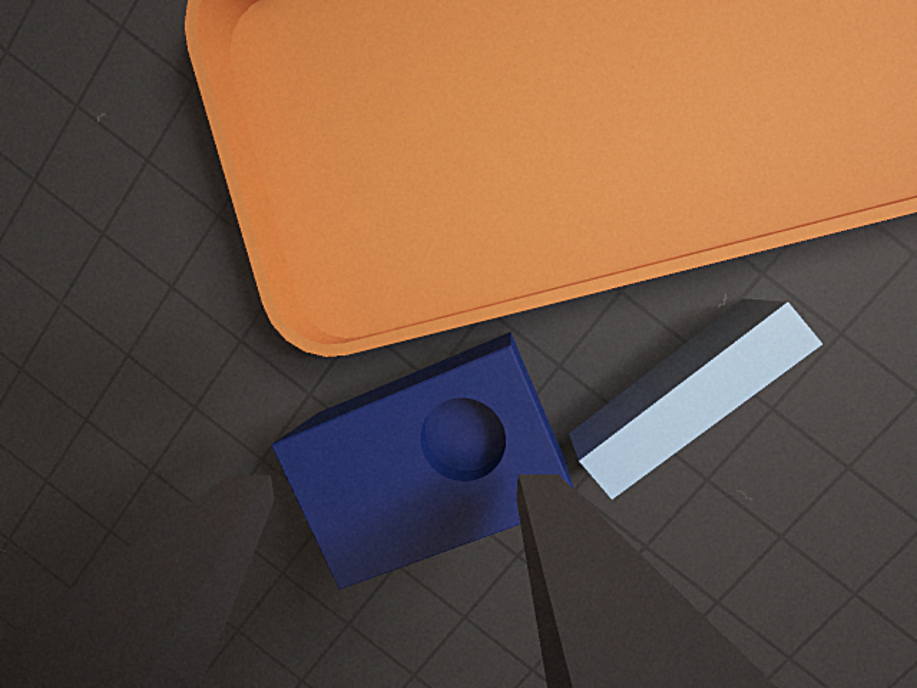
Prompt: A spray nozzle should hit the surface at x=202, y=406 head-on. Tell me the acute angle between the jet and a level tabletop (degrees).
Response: 90°

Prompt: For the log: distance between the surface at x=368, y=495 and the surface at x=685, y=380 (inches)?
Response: 3.3 inches

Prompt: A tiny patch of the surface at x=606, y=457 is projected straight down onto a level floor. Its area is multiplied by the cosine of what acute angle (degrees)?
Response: 0°

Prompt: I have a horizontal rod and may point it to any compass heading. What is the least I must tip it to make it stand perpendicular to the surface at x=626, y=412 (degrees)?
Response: 0°

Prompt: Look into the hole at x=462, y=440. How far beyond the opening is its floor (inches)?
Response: 0.3 inches

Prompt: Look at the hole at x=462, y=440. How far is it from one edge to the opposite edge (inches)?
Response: 0.8 inches

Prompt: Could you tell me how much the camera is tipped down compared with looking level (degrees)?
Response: 81°

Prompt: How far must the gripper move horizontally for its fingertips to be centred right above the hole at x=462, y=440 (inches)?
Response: 0.5 inches

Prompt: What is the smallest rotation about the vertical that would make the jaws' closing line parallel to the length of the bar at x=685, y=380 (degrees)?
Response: 41°

